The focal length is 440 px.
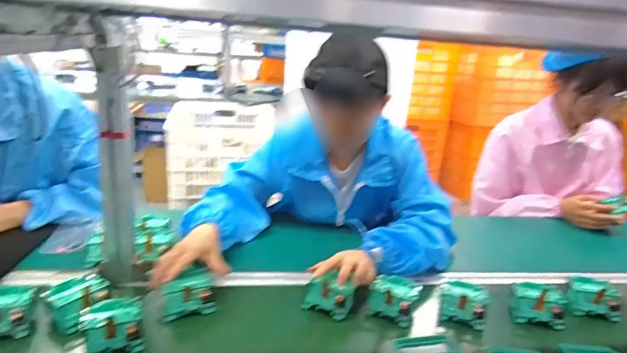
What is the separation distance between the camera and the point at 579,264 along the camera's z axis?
3.641 ft

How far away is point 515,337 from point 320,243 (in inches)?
16.35

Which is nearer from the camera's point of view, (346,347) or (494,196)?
(346,347)

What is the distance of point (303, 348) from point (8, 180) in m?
0.73

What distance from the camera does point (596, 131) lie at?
126.5 centimetres

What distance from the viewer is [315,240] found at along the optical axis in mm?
970

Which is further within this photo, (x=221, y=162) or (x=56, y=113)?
(x=221, y=162)

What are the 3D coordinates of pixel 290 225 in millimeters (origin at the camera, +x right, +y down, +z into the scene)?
(-53, 112, 999)

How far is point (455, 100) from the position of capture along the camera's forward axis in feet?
7.14

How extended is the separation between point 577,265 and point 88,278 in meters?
1.10

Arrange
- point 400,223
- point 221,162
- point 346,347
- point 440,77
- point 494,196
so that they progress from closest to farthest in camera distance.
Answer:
point 346,347
point 400,223
point 494,196
point 221,162
point 440,77

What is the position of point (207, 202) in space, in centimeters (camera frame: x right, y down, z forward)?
(-20.4, 5.0, 84.1)

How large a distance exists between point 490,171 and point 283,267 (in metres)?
0.71

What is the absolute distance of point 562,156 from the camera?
1.25 m

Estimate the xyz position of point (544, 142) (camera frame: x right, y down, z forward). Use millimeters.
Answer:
(651, -96, 1235)

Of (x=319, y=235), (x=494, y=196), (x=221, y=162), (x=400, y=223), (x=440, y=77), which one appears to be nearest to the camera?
(x=400, y=223)

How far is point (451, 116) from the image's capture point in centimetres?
220.9

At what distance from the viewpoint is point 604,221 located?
3.510 ft

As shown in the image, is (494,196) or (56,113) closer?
(56,113)

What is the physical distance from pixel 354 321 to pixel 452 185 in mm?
1697

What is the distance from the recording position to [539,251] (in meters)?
1.15

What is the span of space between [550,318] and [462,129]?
1549 mm

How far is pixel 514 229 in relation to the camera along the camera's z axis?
1.18 m
